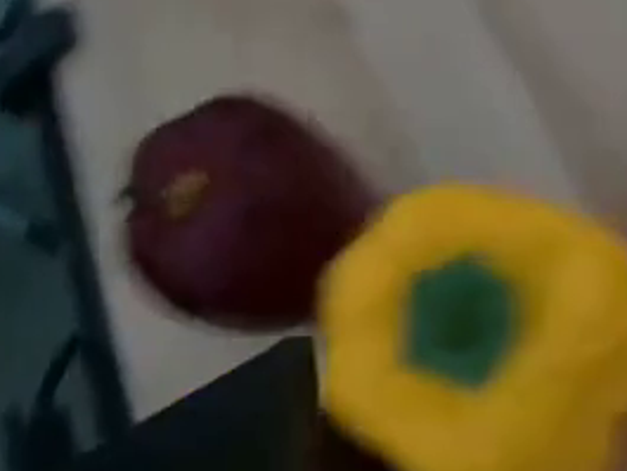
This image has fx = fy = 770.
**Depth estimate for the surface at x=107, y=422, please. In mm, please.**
327 mm, roughly.

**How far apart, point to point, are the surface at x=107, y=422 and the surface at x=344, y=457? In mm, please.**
Around 162 mm.

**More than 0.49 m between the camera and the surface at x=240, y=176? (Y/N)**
N

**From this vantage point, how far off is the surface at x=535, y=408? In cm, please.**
The depth is 15.3 cm.

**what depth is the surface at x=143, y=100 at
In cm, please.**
36.4 cm or so.

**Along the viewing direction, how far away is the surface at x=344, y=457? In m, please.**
It's 0.192 m away.

